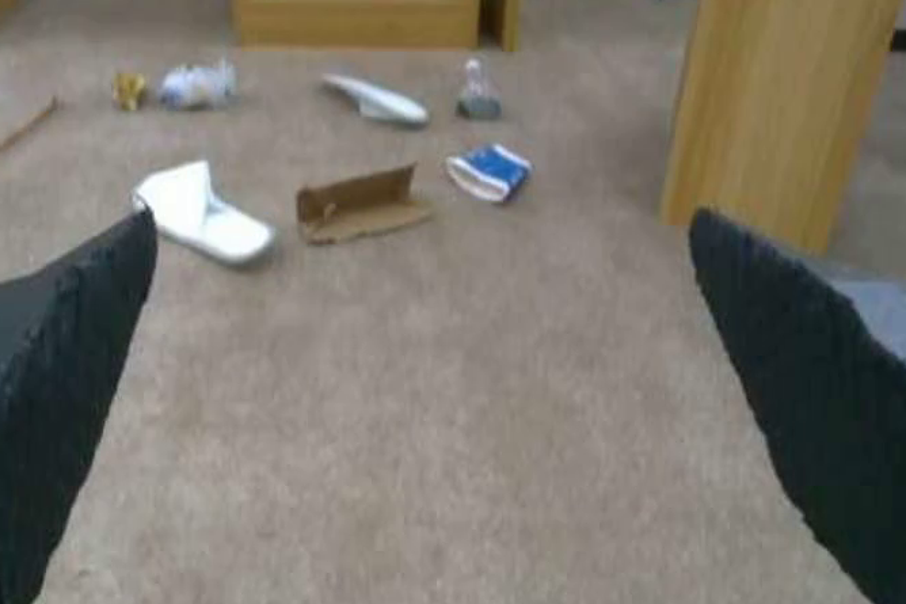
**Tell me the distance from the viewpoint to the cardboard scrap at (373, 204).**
approximately 1.035 m

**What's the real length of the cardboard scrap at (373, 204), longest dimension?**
approximately 0.187 m

